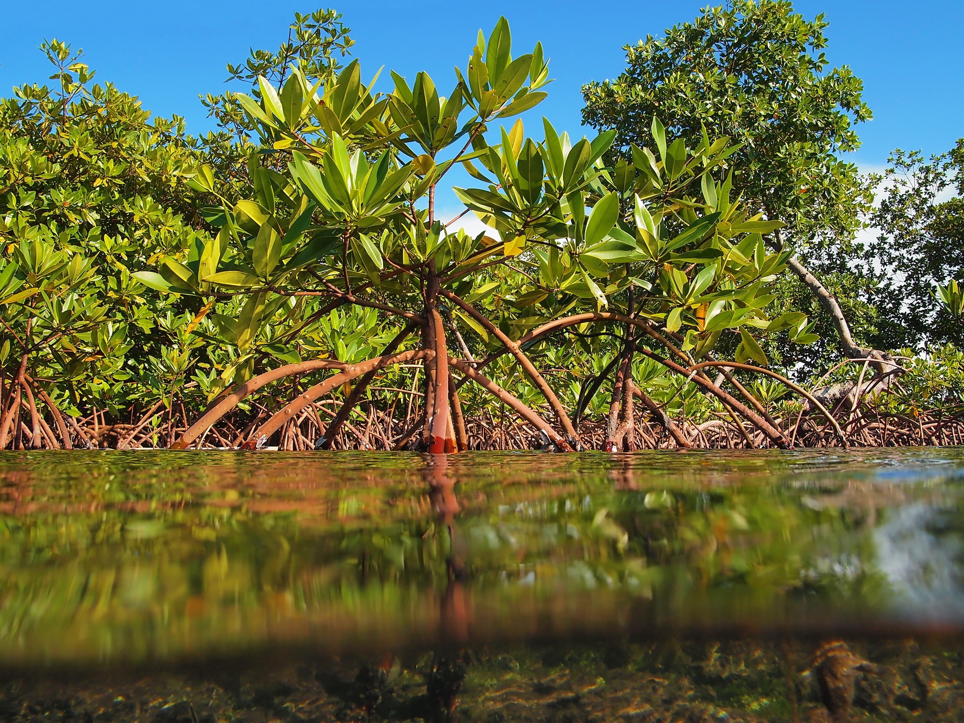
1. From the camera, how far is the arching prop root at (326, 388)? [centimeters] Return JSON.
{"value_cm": 142.9}
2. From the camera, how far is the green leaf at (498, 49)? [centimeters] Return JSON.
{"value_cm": 119.4}
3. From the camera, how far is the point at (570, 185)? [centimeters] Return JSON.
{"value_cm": 118.2}
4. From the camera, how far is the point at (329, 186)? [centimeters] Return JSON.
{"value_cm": 107.3}
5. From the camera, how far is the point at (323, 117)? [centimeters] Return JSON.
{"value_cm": 123.2}
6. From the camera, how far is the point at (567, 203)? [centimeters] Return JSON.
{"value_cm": 124.5}
